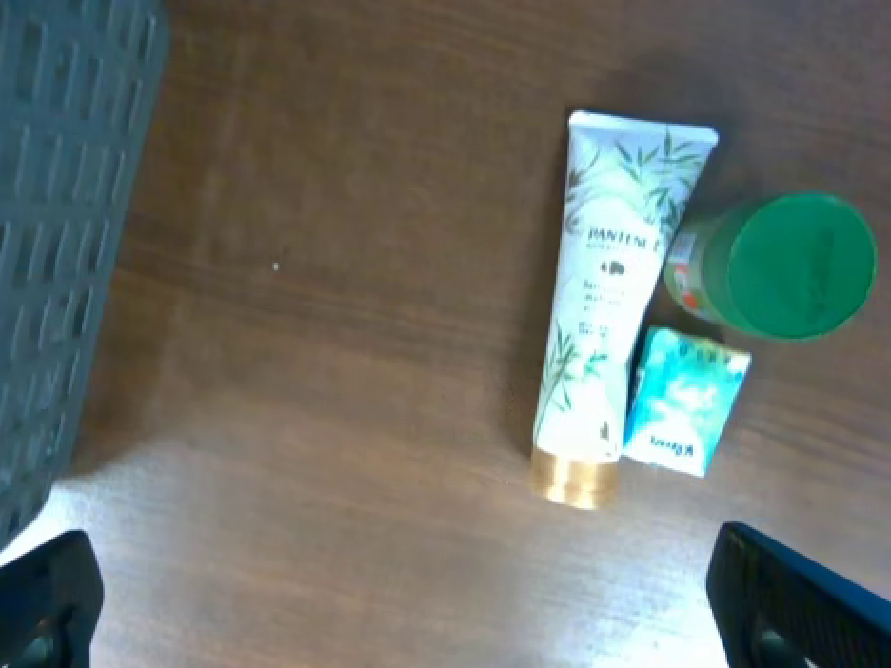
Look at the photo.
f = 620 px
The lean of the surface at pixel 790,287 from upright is 89°.
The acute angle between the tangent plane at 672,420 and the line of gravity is 82°.
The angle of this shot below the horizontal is 82°.
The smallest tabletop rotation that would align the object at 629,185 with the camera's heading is 16°.
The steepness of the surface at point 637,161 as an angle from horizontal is 25°.
